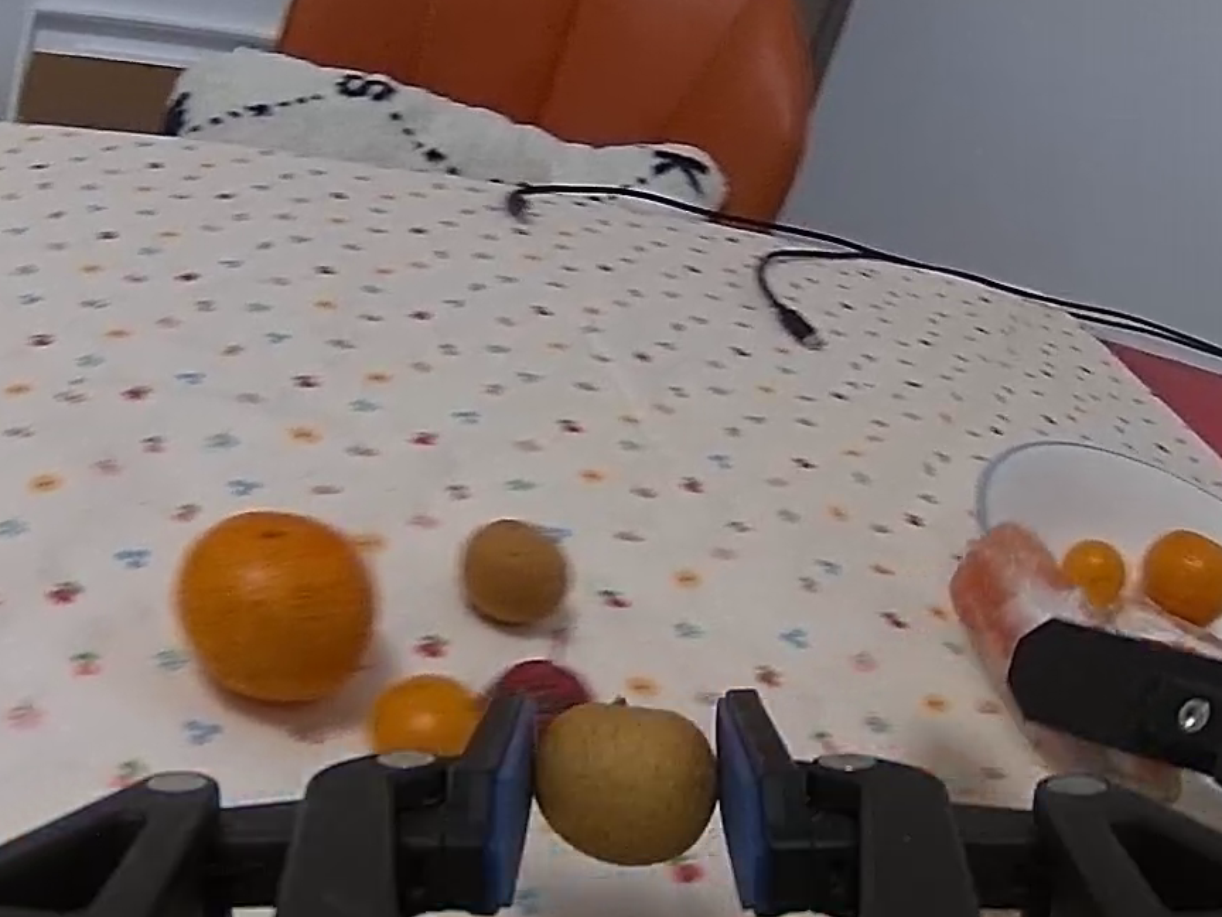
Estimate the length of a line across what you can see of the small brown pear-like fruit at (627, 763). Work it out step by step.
Real span ≈ 2.1 cm
Opposite edges: (611, 863), (637, 708)
Span in pixels = √((637 - 611)² + (863 - 708)²) = 157 px
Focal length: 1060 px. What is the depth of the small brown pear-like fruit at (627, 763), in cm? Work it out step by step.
Distance = focal length × real span / span in pixels = 1060 × 2.1 / 157 = 14.2 cm
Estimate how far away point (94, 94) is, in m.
1.391
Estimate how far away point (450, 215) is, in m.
0.488
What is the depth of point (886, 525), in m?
0.362
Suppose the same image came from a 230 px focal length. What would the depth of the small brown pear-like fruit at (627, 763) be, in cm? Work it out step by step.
Distance = focal length × real span / span in pixels = 230 × 2.1 / 157 = 3.1 cm
